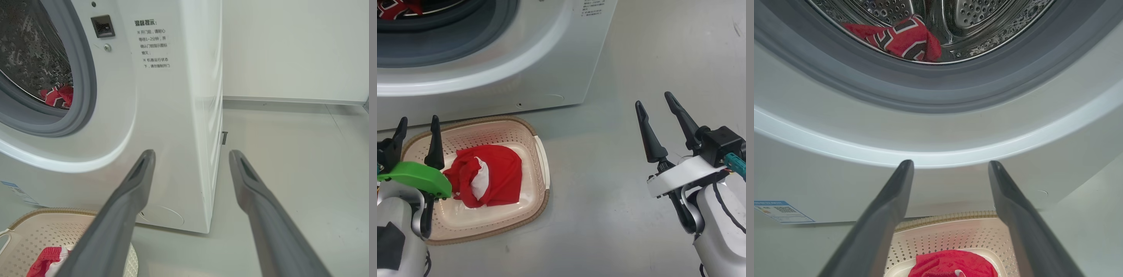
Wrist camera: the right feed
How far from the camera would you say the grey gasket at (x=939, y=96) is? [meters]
0.18 m
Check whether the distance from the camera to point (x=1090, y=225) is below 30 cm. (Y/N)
N
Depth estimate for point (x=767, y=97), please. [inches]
7 in
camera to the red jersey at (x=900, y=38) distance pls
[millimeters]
209 mm
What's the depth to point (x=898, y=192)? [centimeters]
8 cm
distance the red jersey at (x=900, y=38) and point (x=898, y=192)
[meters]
0.19 m
